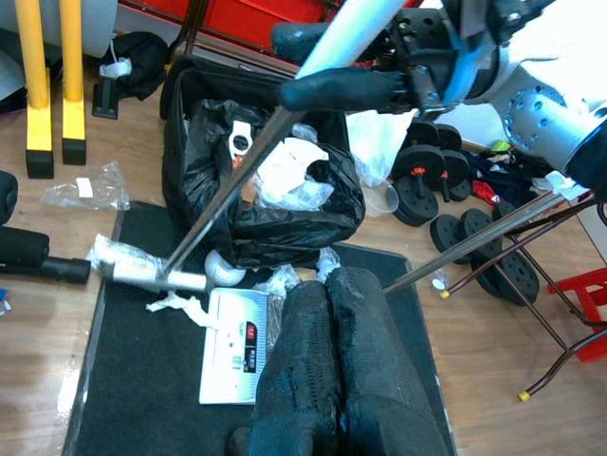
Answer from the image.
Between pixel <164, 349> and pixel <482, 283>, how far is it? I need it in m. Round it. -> About 1.12 m, straight-line.
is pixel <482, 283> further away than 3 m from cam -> Nope.
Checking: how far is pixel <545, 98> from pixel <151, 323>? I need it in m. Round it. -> About 0.77 m, straight-line.
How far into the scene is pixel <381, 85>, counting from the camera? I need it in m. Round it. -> Around 0.24 m.
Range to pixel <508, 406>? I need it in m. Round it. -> Somewhere near 1.20 m.
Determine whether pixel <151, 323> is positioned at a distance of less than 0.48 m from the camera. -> Nope.
